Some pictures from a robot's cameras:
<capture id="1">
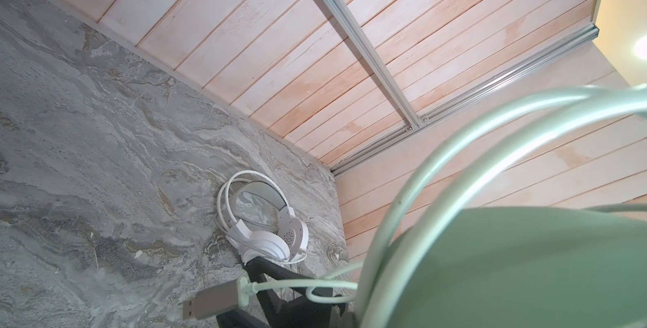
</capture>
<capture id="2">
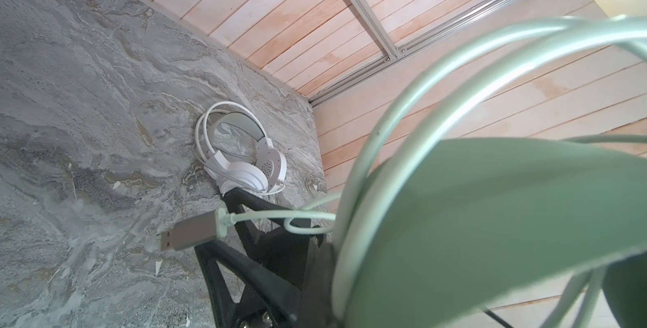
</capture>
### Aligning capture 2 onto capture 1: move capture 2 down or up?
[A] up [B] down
[B] down

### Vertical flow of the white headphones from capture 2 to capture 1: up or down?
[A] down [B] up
[A] down

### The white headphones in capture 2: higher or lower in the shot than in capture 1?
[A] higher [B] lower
[A] higher

